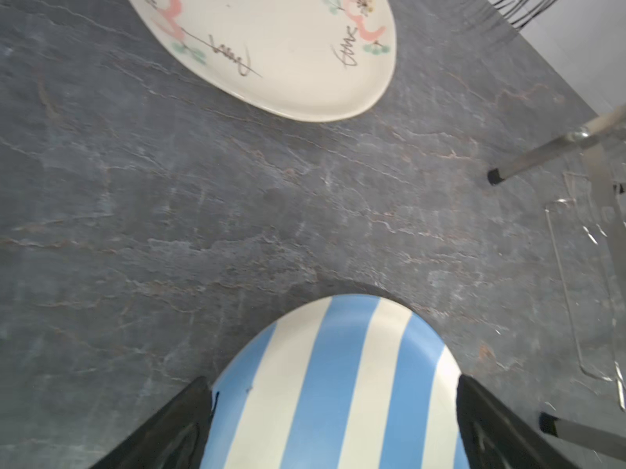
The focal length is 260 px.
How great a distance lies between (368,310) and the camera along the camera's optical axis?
17.8 cm

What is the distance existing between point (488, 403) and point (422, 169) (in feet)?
0.649

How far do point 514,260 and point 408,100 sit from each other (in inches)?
7.36

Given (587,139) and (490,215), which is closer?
(587,139)

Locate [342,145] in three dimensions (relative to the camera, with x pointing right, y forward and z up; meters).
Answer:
(0.024, 0.208, 0.066)

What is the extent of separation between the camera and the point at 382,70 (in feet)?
0.705

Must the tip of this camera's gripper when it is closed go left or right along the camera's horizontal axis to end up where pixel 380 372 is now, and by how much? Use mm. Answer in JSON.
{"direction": "right", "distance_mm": 38}

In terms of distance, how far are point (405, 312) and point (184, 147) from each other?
178 millimetres

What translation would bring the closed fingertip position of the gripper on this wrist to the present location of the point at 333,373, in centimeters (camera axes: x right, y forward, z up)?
(0.6, 7.1, -3.0)

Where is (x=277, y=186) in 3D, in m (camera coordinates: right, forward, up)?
(-0.023, 0.181, 0.030)

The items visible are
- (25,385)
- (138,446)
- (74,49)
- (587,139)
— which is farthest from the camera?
(587,139)

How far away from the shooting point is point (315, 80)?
7.94 inches

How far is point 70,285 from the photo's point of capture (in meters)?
0.134

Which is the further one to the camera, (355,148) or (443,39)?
(443,39)

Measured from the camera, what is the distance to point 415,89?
254mm

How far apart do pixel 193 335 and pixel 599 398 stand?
414 millimetres

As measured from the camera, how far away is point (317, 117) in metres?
0.178

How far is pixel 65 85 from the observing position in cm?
15.2

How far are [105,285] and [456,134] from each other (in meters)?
0.304

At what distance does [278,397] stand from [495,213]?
0.260 metres

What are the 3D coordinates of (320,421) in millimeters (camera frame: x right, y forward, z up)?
(5, 157, -105)

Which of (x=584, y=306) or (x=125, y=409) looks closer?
(x=125, y=409)

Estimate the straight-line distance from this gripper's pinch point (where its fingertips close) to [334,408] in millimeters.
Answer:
83

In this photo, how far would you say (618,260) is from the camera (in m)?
0.180

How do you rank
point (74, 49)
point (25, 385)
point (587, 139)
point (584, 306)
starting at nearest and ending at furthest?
point (25, 385) < point (74, 49) < point (587, 139) < point (584, 306)

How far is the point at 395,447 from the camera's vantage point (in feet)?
0.553

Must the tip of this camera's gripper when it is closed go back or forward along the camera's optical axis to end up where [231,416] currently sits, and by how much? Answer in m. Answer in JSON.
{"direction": "forward", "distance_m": 0.047}
